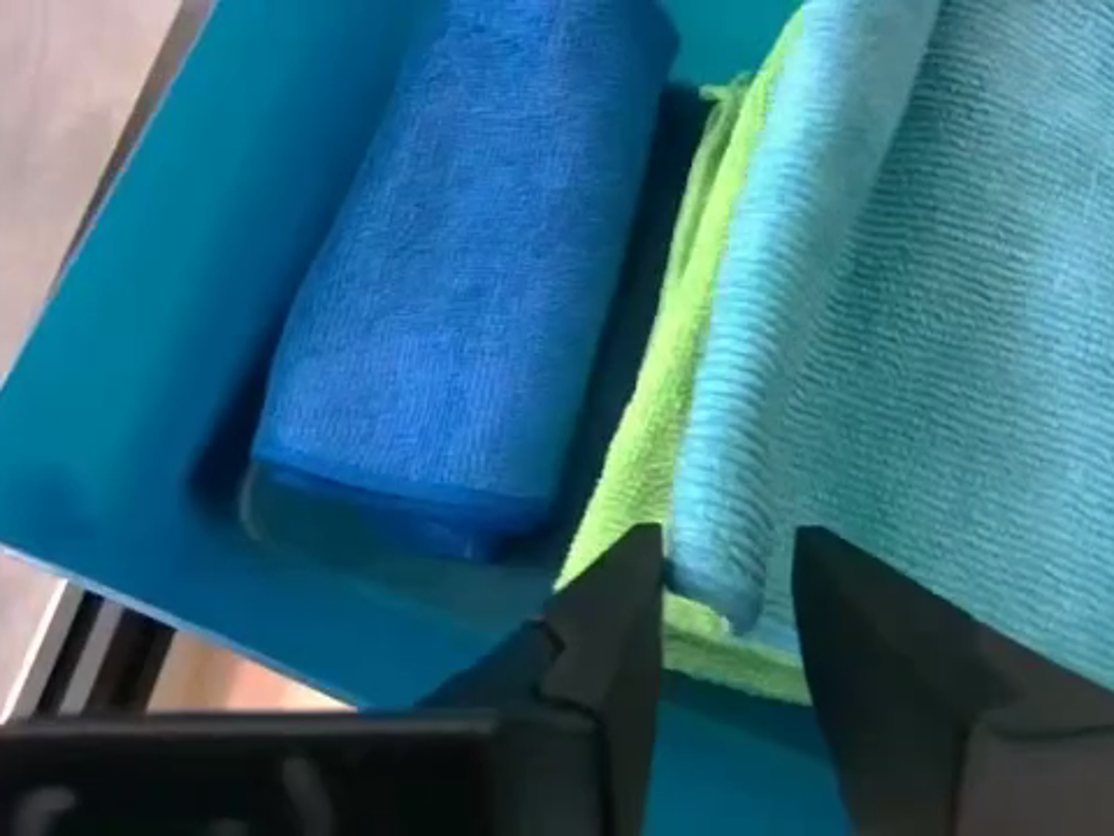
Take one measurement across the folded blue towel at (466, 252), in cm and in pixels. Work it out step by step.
Real span ~ 6.7 cm
Endpoints: (339, 215), (611, 294)
Span in the image = sqrt((611 - 339)**2 + (294 - 215)**2) = 283 px
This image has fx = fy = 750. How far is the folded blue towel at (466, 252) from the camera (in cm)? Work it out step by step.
Distance = focal length * real span / span in the image = 750 * 6.7 / 283 = 17.8 cm
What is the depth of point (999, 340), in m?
0.131
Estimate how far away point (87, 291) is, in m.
0.146
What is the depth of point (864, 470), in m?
0.131
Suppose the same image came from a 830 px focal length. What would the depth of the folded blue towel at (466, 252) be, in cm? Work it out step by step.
Distance = focal length * real span / span in the image = 830 * 6.7 / 283 = 19.7 cm
